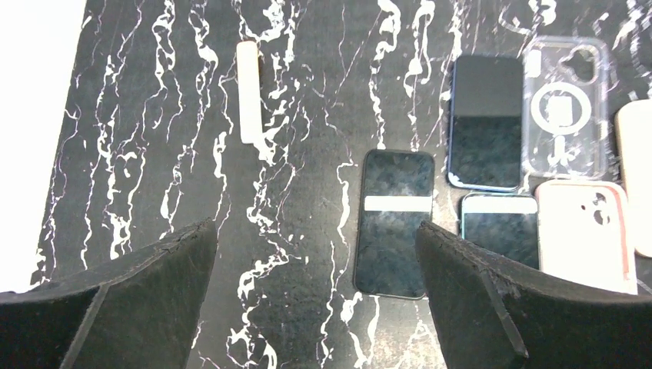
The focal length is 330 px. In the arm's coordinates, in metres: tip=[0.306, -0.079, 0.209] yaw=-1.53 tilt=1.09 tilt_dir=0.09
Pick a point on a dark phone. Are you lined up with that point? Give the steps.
Dark phone: pixel (484, 123)
Going straight down, the gripper lands at: (335, 245)
Offset right in the image ≈ 0.157 m
Offset up in the image ≈ 0.124 m
Image right, in the arm's axes = (cos(yaw), sin(yaw)) = (cos(-1.53), sin(-1.53)) = (0.041, -0.999)
Image up, in the arm's axes = (-sin(yaw), cos(yaw)) = (0.999, 0.041)
Move = offset right × image right + offset up × image up = 0.157 × (0.041, -0.999) + 0.124 × (0.999, 0.041) = (0.130, -0.152) m
Target = tip + move = (0.306, -0.079) + (0.130, -0.152) = (0.436, -0.231) m
Distance to move = √(0.130² + (-0.152)²) = 0.200 m
Lined up (within 0.02 m)? 0.200 ≥ 0.02, so no
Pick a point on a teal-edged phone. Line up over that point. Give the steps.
Teal-edged phone: pixel (500, 238)
Going straight down, the gripper lands at: (335, 245)
Offset right in the image ≈ 0.160 m
Offset up in the image ≈ 0.005 m
Image right, in the arm's axes = (cos(yaw), sin(yaw)) = (cos(-1.53), sin(-1.53)) = (0.041, -0.999)
Image up, in the arm's axes = (-sin(yaw), cos(yaw)) = (0.999, 0.041)
Move = offset right × image right + offset up × image up = 0.160 × (0.041, -0.999) + 0.005 × (0.999, 0.041) = (0.012, -0.160) m
Target = tip + move = (0.306, -0.079) + (0.012, -0.160) = (0.318, -0.239) m
Distance to move = √(0.012² + (-0.160)²) = 0.160 m
Lined up before moving (within 0.02 m)? 0.160 ≥ 0.02, so no
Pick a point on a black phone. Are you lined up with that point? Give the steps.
Black phone: pixel (394, 223)
Going straight down, the gripper lands at: (335, 245)
Offset right in the image ≈ 0.061 m
Offset up in the image ≈ 0.022 m
Image right, in the arm's axes = (cos(yaw), sin(yaw)) = (cos(-1.53), sin(-1.53)) = (0.041, -0.999)
Image up, in the arm's axes = (-sin(yaw), cos(yaw)) = (0.999, 0.041)
Move = offset right × image right + offset up × image up = 0.061 × (0.041, -0.999) + 0.022 × (0.999, 0.041) = (0.024, -0.060) m
Target = tip + move = (0.306, -0.079) + (0.024, -0.060) = (0.330, -0.139) m
Distance to move = √(0.024² + (-0.060)²) = 0.065 m
Lined up (within 0.02 m)? 0.065 ≥ 0.02, so no
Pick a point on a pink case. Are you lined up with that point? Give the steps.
Pink case: pixel (584, 234)
Going straight down, the gripper lands at: (335, 245)
Offset right in the image ≈ 0.240 m
Offset up in the image ≈ 0.008 m
Image right, in the arm's axes = (cos(yaw), sin(yaw)) = (cos(-1.53), sin(-1.53)) = (0.041, -0.999)
Image up, in the arm's axes = (-sin(yaw), cos(yaw)) = (0.999, 0.041)
Move = offset right × image right + offset up × image up = 0.240 × (0.041, -0.999) + 0.008 × (0.999, 0.041) = (0.018, -0.239) m
Target = tip + move = (0.306, -0.079) + (0.018, -0.239) = (0.324, -0.318) m
Distance to move = √(0.018² + (-0.239)²) = 0.240 m
Lined up (within 0.02 m)? 0.240 ≥ 0.02, so no
